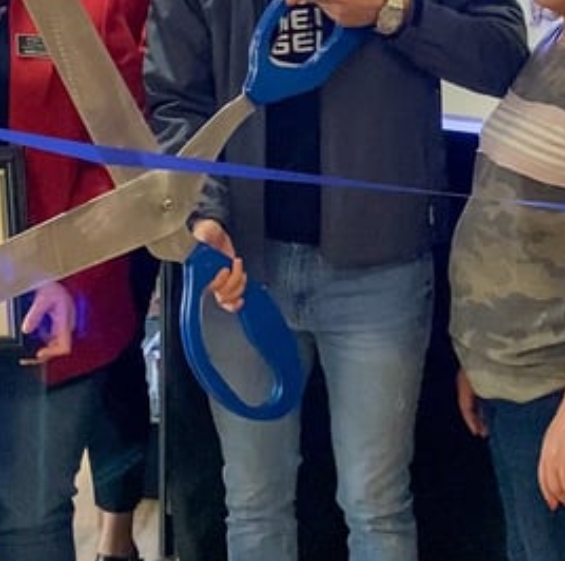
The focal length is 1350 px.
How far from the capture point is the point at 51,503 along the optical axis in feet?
6.39

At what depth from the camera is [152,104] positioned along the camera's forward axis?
1923 mm

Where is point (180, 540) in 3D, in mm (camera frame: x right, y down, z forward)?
(-176, 446, 2342)

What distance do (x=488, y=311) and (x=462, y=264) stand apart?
0.07 meters

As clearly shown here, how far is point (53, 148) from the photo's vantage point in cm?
167

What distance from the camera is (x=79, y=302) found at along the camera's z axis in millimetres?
1872

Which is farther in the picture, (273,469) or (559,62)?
(273,469)

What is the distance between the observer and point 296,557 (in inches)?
82.4

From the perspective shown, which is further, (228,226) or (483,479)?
(483,479)

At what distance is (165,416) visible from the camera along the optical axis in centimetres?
232

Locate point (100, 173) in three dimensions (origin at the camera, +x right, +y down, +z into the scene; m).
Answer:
(-0.24, -0.14, 1.80)

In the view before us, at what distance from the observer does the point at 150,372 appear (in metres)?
3.06

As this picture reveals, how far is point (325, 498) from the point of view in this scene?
2.26 meters

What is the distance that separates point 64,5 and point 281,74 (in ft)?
0.93

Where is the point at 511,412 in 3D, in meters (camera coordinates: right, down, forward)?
(0.29, 0.17, 1.73)

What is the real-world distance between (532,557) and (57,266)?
2.33 feet

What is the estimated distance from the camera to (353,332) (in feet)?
6.11

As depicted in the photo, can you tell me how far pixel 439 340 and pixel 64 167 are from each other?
0.69m

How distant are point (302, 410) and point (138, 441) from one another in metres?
0.53

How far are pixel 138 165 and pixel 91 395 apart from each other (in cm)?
45

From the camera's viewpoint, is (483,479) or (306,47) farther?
(483,479)
